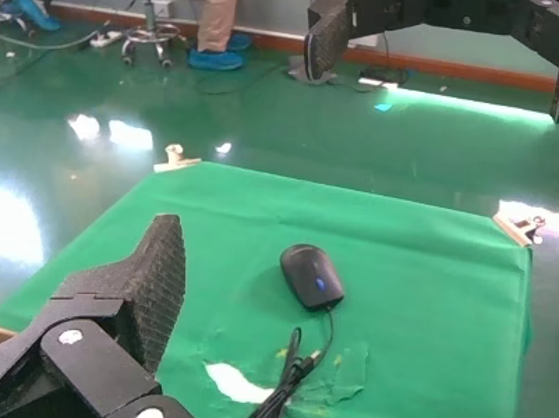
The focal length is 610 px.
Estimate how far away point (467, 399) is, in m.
0.62
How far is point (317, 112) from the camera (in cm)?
310.4
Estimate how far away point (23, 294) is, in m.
0.72
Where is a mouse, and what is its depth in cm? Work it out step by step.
Location: (310, 275)
Edge pixels: (290, 288), (333, 266)
Size in pixels = sqrt((333 - 290)**2 + (288 - 266)**2) = 48 px
Actual size ~ 5.9 cm
Distance from the camera = focal length * actual size / size in pixels = 610 * 5.9 / 48 = 75.0 cm
